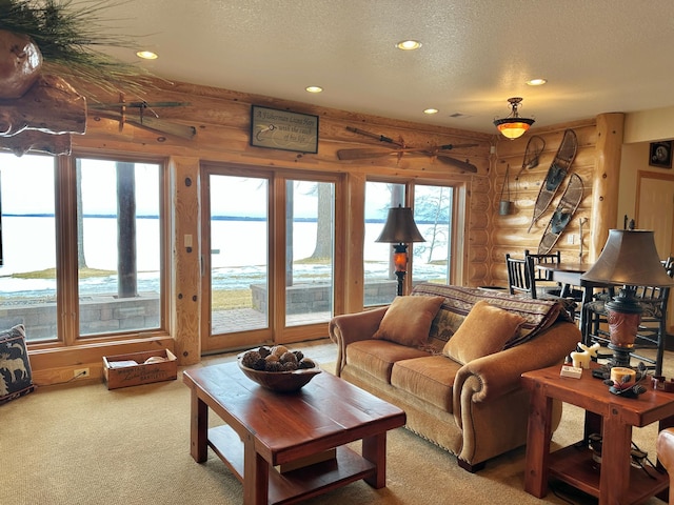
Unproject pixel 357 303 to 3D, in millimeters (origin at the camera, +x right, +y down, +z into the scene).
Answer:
(246, 611, 5539)

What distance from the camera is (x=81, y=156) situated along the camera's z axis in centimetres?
400

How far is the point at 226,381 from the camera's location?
8.54 feet

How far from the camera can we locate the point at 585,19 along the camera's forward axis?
2.84 metres

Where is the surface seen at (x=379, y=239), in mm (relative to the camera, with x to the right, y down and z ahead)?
(399, -123, 4332)

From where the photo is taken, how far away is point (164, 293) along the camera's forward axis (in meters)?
4.48

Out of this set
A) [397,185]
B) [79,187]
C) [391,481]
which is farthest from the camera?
[397,185]

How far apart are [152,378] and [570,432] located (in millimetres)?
3204

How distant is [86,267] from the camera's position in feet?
13.6

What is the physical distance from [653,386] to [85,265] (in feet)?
13.9

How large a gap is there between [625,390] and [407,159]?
4.10 metres

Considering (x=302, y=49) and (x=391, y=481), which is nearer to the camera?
(x=391, y=481)

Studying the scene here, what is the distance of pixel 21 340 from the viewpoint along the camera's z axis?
3629 mm

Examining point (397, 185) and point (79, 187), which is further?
point (397, 185)

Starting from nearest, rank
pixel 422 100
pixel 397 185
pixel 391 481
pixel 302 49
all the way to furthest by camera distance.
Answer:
pixel 391 481
pixel 302 49
pixel 422 100
pixel 397 185

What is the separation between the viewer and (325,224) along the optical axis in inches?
212

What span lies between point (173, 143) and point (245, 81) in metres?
0.88

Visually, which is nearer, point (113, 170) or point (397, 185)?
point (113, 170)

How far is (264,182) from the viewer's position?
4973mm

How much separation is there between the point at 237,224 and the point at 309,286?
1112mm

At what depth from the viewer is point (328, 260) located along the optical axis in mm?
5441

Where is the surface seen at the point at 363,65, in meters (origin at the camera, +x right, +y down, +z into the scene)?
(0.22, -1.51, 3.75)

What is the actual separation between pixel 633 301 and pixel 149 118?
3852 mm
